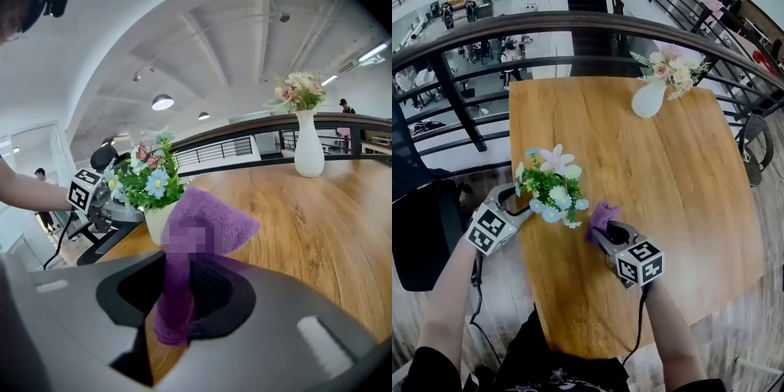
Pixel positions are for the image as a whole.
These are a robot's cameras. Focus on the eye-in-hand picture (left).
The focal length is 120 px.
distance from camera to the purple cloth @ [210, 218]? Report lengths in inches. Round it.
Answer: 4 in from the camera.
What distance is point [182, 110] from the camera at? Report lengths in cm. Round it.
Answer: About 497 cm from the camera.
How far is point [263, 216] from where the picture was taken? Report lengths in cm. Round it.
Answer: Roughly 21 cm.
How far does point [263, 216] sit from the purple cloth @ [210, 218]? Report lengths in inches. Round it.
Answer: Looks like 6 in.
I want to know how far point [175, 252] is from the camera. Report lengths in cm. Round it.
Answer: Its depth is about 10 cm.
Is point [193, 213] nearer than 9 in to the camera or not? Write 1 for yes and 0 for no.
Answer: 1
